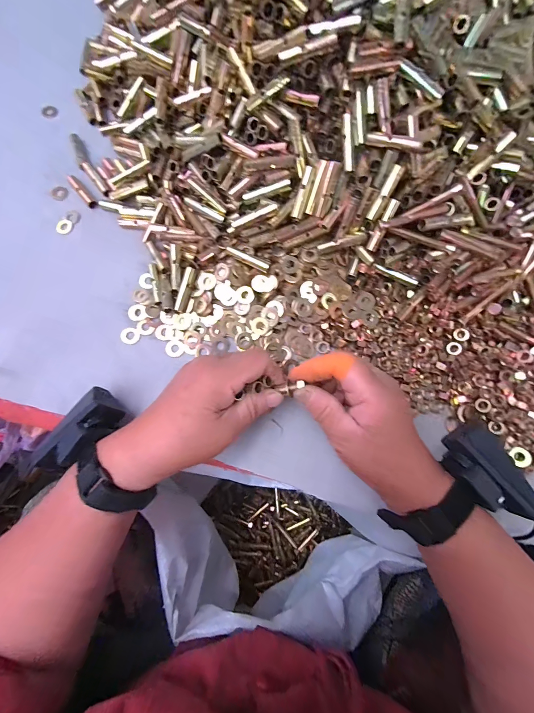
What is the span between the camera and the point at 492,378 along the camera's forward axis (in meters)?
0.292

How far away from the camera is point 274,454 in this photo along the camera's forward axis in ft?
0.958

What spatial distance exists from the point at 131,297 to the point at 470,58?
1.139 feet

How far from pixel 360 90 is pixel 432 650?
520 millimetres

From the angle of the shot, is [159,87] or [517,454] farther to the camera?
[159,87]

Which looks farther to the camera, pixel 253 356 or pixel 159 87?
pixel 159 87

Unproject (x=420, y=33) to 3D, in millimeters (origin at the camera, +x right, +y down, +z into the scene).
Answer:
(115, -240, 239)

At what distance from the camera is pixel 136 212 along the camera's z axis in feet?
1.072

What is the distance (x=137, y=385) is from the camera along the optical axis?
29.4 cm

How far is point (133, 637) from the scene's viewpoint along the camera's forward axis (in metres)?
0.306

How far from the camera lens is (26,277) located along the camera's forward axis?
29.4 cm

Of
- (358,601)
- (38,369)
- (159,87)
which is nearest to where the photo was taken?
(38,369)

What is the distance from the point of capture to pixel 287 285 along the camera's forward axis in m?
0.308

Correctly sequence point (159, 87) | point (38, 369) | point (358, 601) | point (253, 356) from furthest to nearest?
point (358, 601), point (159, 87), point (38, 369), point (253, 356)

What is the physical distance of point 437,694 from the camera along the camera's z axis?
0.990 ft

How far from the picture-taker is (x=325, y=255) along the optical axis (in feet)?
0.988

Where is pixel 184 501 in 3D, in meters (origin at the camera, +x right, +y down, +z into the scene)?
(-0.102, 0.179, 0.396)

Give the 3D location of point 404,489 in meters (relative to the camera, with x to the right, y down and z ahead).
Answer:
(0.098, 0.094, 0.227)

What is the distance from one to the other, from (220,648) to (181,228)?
15.06 inches

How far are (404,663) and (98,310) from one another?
47.5 cm

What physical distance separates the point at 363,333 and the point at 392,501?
5.83 inches

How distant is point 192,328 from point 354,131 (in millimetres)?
218
